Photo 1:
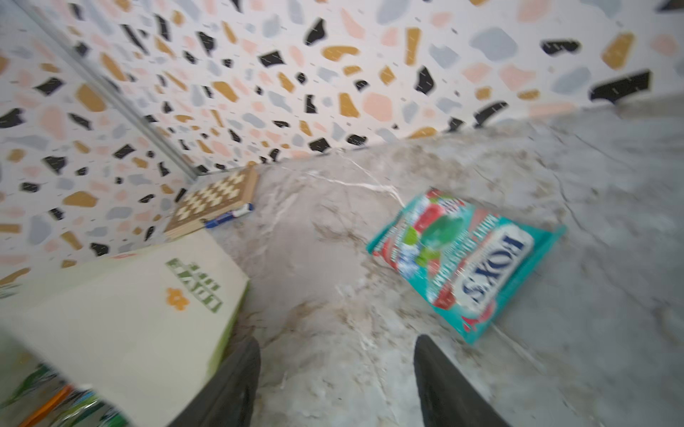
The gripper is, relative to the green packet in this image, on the left.
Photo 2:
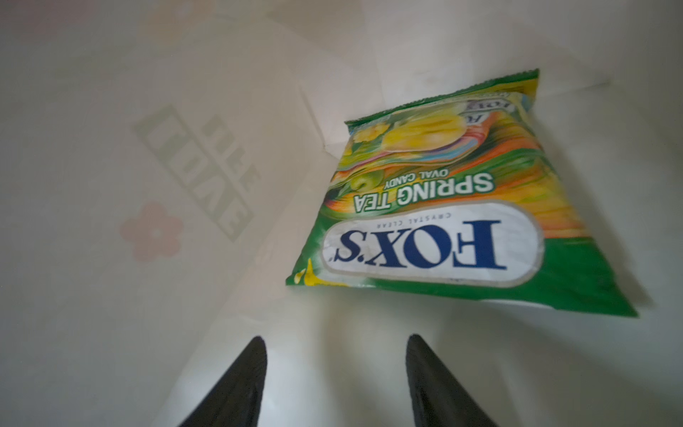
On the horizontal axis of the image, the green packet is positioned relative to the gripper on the right.
